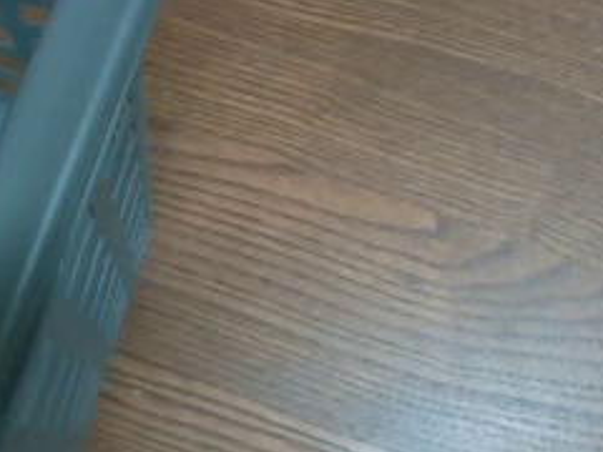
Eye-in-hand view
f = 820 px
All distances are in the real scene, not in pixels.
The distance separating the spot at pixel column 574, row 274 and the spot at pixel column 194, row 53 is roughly 8.9 inches.
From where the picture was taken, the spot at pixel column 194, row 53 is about 17.4 inches away.
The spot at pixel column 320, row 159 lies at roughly 16.9 inches from the camera.
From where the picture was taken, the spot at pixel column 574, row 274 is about 16.4 inches away.
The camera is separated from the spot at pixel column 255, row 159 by 16.8 inches.
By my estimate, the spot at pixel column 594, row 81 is 17.6 inches from the camera.
